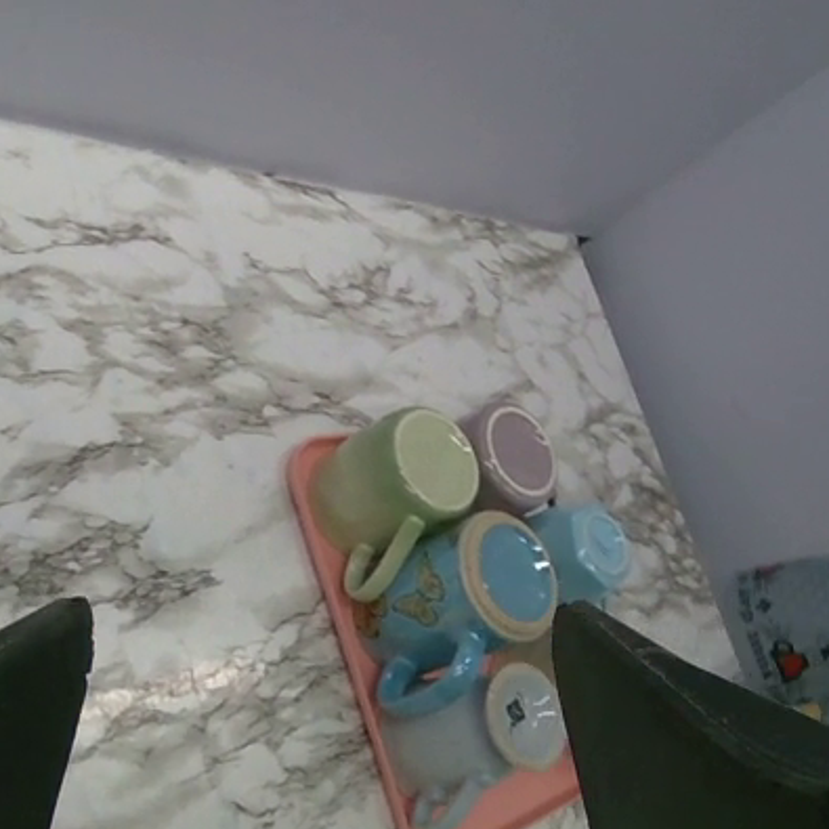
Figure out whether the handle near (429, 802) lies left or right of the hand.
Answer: It's right for the handle near (429, 802).
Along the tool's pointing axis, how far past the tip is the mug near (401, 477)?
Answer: Still 26.5 cm.
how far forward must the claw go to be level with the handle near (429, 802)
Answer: 11.2 cm ahead.
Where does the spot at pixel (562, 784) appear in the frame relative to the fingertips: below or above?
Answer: The spot at pixel (562, 784) appears below the fingertips in the frame.
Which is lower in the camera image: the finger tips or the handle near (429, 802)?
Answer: The handle near (429, 802) is lower in the camera image.
